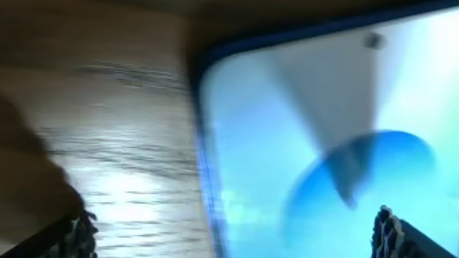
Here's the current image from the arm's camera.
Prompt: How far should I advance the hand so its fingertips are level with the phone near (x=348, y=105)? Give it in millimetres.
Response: 11 millimetres along the approach axis.

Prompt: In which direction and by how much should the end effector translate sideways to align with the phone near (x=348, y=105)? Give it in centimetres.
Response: 2.5 centimetres to the right or so.

